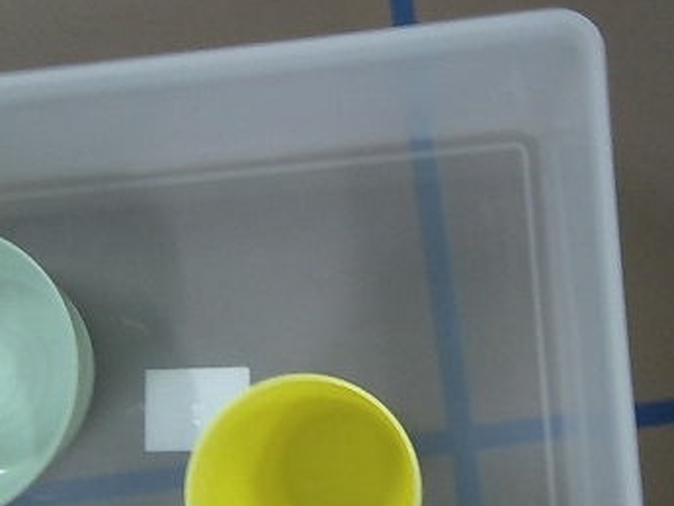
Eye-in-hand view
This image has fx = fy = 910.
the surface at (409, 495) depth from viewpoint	311 mm
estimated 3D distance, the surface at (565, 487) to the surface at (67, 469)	208 mm
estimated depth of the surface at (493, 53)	301 mm
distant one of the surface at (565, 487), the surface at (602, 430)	the surface at (565, 487)
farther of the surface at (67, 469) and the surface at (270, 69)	the surface at (67, 469)
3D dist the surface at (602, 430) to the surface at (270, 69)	159 mm
